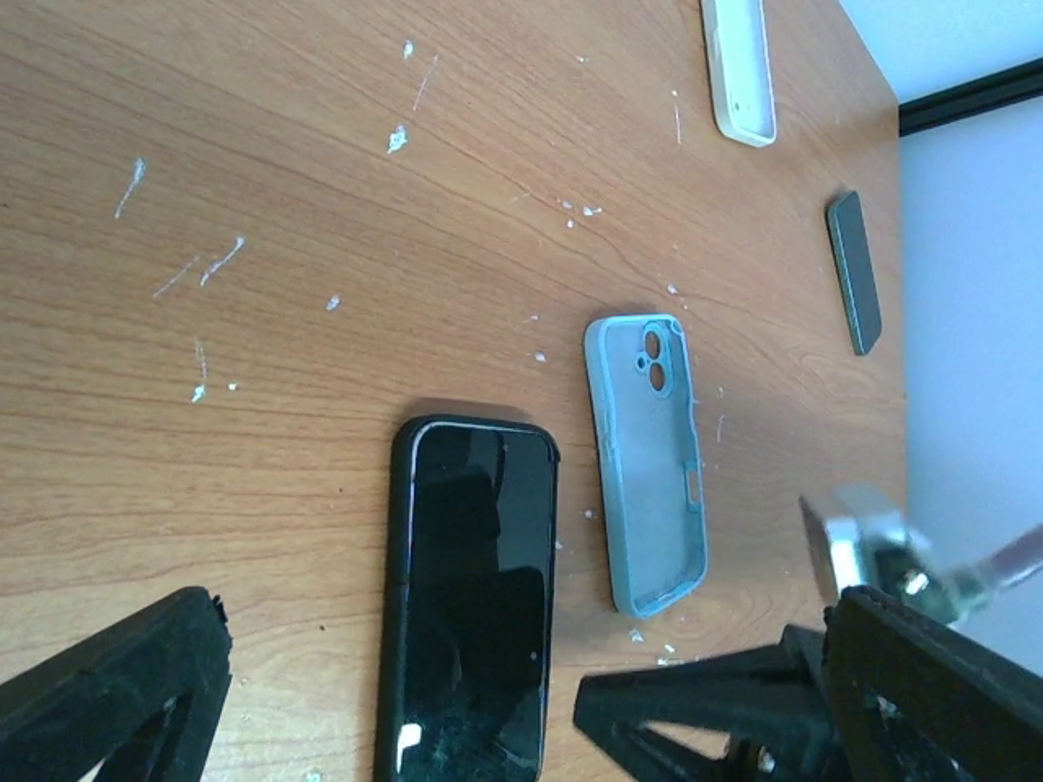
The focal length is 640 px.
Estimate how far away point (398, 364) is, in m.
0.235
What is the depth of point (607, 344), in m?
0.318
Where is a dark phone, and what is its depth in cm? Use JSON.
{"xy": [468, 590], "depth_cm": 23.7}
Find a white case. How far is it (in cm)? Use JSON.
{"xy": [734, 23], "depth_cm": 43.9}
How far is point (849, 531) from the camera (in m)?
0.192
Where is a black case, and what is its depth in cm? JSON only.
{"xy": [396, 577], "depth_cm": 22.0}
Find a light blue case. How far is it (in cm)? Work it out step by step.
Position in the image: (642, 422)
Endpoints: (633, 316), (667, 607)
Size in the image = √((667 - 633)² + (607 - 316)²) = 293 px
Actual size ≈ 15.4 cm
Depth = focal length · actual size / size in the image = 640 · 15.4 / 293 = 33.6 cm
